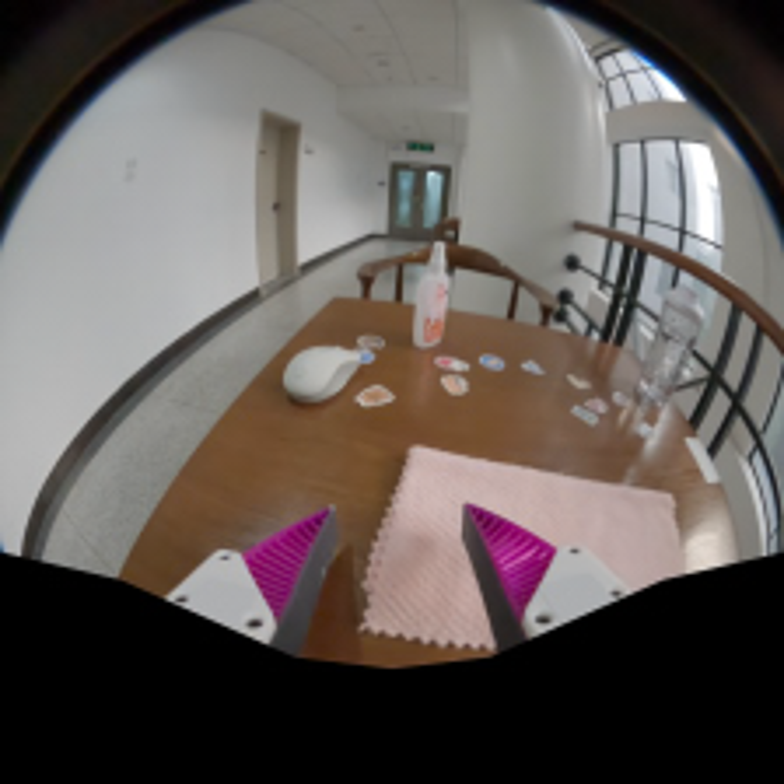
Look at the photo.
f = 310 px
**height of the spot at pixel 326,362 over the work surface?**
Roughly 3.5 centimeters

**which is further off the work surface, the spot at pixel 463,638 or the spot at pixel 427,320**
The spot at pixel 427,320

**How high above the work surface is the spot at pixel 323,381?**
Roughly 2.7 centimeters

